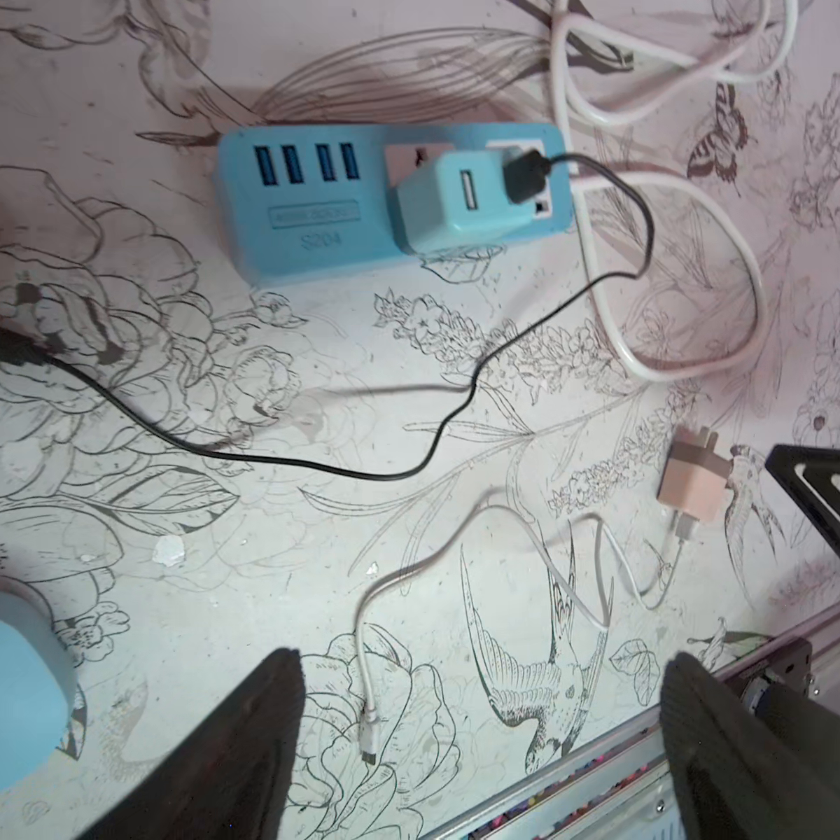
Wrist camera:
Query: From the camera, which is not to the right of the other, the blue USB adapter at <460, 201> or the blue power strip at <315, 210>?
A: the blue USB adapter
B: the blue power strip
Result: B
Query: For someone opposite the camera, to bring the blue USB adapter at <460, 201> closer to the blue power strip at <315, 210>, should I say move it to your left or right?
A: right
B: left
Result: A
